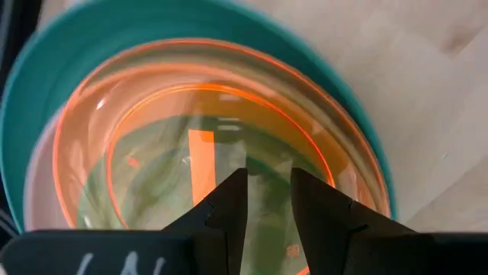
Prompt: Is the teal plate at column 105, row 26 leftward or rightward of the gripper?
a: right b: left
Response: b

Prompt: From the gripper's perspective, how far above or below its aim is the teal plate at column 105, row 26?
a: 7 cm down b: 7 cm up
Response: b

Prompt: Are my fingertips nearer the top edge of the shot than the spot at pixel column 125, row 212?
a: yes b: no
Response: a

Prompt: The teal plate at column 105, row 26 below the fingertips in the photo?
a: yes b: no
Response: b

